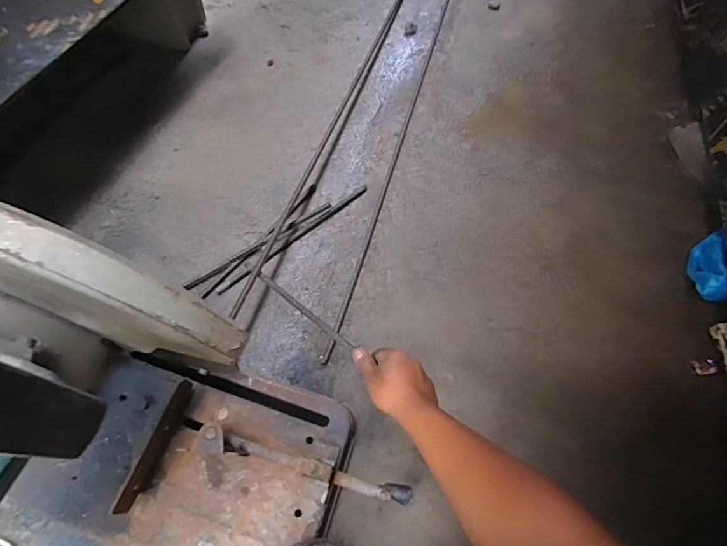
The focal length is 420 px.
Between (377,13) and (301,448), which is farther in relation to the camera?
(377,13)

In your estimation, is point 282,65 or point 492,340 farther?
point 282,65

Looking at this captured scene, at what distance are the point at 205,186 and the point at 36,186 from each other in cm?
31.2

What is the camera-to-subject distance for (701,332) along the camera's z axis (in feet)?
2.491

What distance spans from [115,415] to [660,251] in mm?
987

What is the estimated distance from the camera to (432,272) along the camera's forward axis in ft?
2.625

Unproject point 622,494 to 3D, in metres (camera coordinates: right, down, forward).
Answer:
(0.382, 0.326, 0.635)

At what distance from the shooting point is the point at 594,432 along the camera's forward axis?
693 millimetres

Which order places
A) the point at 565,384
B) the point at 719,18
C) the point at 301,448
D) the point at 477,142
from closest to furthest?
the point at 301,448, the point at 565,384, the point at 477,142, the point at 719,18

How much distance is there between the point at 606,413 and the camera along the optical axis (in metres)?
0.702

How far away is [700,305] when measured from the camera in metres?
0.766

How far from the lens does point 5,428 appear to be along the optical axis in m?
0.152

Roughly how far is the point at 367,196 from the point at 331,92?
0.313m

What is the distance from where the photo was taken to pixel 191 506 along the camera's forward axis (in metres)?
0.552

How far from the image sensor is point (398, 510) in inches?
24.63

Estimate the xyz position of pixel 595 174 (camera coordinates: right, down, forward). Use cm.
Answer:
(52.6, -22.5, 96.2)

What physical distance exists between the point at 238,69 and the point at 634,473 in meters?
1.120

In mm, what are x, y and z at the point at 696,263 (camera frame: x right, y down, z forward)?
(609, -18, 783)

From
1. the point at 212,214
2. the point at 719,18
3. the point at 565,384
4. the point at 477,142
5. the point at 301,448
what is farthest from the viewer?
the point at 719,18

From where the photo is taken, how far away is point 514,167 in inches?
36.21

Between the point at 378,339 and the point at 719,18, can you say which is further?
the point at 719,18

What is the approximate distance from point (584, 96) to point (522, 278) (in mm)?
675

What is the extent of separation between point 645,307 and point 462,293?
0.342m
